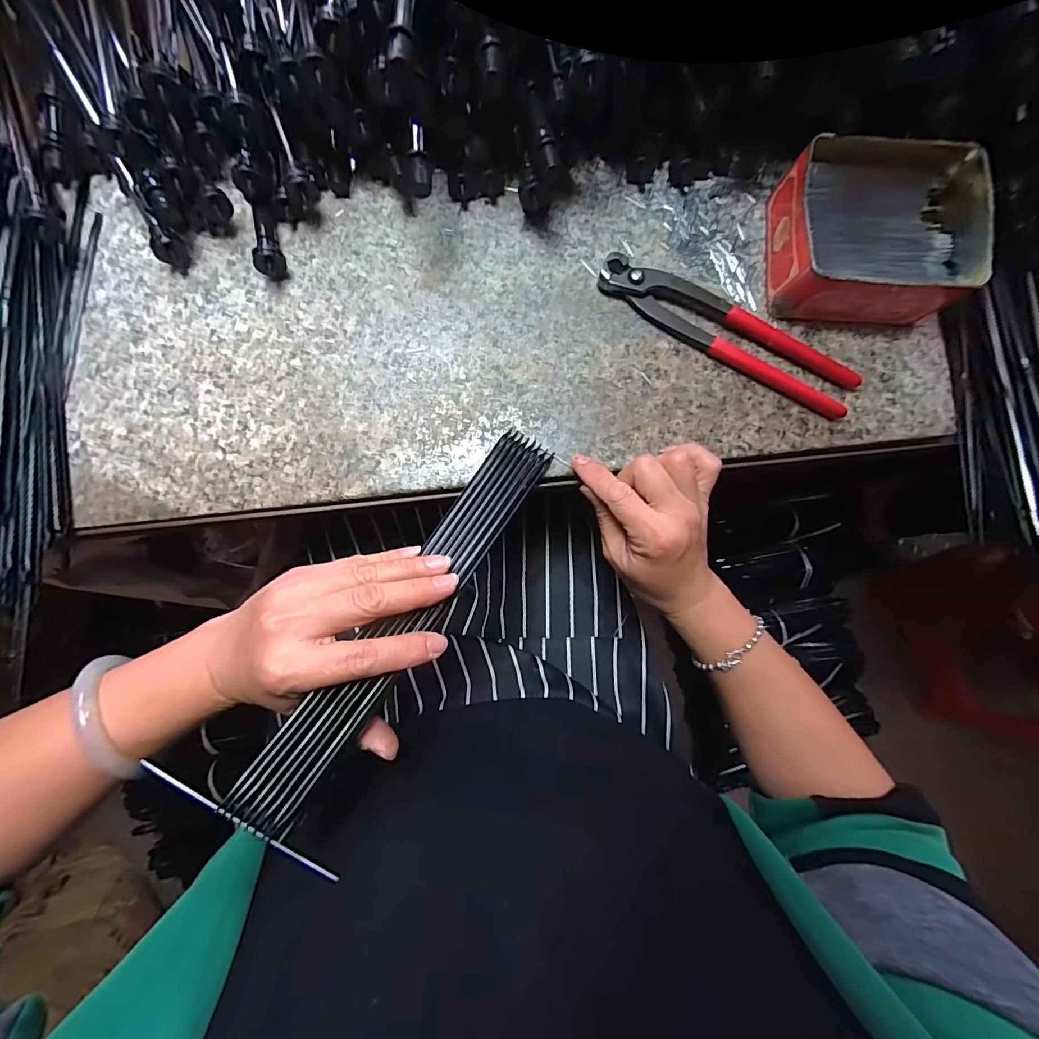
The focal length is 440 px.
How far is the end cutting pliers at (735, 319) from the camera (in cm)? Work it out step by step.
Edge pixels: (599, 275), (846, 408)
True span across the view ≈ 19.8 cm
Apparent span = √((846 - 599)² + (408 - 275)²) = 281 px
Distance = focal length × true span / apparent span = 440 × 19.8 / 281 = 31.0 cm
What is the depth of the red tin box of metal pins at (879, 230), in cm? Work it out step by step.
Edge pixels: (766, 230), (994, 230)
True span across the view ≈ 15.5 cm
Apparent span = 994 - 766 = 228 px
Distance = focal length × true span / apparent span = 440 × 15.5 / 228 = 29.9 cm
